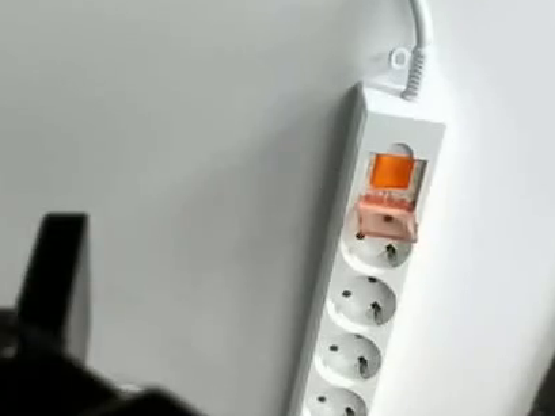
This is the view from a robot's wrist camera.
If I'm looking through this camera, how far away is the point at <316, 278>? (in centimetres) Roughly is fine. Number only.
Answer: 64
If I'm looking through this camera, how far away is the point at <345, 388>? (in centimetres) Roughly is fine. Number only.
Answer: 64
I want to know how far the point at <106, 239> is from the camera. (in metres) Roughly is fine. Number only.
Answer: 0.64
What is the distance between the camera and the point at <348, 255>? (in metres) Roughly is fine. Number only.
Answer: 0.59
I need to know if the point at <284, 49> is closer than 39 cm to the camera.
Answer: Nope
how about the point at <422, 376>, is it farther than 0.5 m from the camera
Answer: Yep
